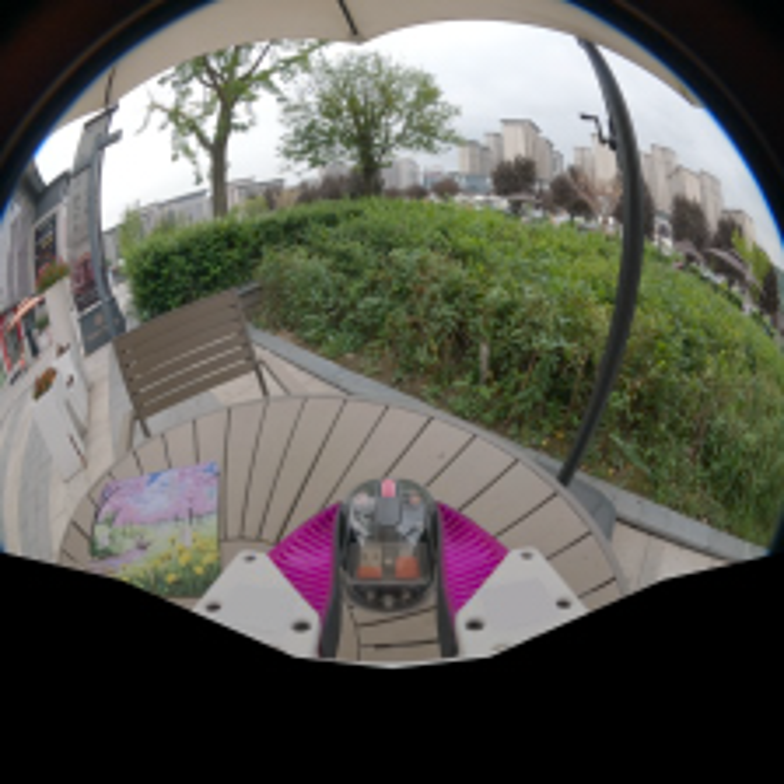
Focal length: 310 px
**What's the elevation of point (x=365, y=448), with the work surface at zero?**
0.0 centimeters

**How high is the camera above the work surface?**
30.8 centimeters

